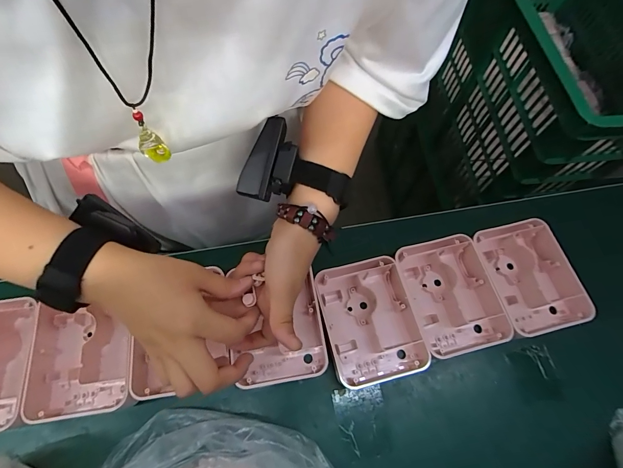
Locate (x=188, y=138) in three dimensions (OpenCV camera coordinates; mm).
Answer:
(-91, -70, 246)

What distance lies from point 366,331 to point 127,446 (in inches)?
10.67

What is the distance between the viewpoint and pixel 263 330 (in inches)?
11.94

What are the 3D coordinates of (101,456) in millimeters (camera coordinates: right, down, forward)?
(-213, 226, 341)

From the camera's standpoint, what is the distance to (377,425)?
35.9 centimetres

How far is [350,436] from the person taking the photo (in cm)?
35.4

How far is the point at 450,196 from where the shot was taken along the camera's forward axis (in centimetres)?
80.8

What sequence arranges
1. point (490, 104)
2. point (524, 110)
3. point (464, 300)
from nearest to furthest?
point (464, 300) < point (524, 110) < point (490, 104)

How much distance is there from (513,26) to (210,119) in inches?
22.54

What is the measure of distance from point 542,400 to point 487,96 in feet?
1.722

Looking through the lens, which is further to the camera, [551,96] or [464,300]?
[551,96]

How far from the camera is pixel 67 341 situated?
1.237 ft

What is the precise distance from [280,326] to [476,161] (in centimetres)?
62.4

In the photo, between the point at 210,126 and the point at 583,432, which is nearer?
the point at 210,126

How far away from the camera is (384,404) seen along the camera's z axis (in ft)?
1.206

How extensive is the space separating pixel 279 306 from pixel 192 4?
198 millimetres

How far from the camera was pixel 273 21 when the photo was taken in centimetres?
17.0

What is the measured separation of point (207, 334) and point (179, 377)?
39mm

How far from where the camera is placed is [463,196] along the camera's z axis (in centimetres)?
76.2

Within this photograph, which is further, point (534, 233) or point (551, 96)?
point (551, 96)

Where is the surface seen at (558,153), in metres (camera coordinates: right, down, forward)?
(0.355, -0.116, 0.481)

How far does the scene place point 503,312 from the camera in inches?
14.67

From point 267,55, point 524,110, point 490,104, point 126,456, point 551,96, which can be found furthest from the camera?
point 490,104
